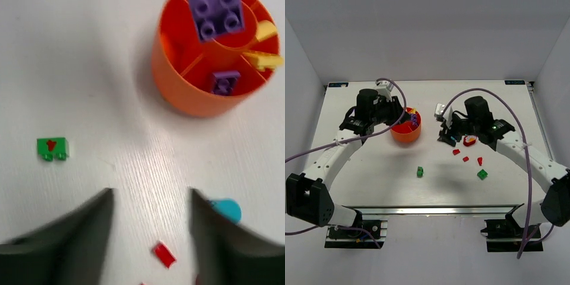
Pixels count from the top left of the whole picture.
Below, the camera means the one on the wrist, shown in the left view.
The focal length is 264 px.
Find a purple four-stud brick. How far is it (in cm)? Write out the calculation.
Position in the image: (216, 16)
Opposite edges: (194, 21), (242, 11)
Apparent size = √((242 − 194)² + (21 − 11)²) = 49 px
Actual size ≈ 3.8 cm
Depth = focal length × actual size / apparent size = 264 × 3.8 / 49 = 20.5 cm
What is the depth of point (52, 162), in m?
0.333
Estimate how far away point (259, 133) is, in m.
0.399
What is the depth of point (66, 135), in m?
0.341
